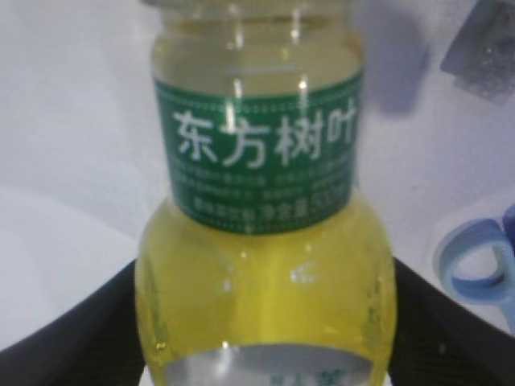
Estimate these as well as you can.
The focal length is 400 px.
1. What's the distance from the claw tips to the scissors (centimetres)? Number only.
9.6
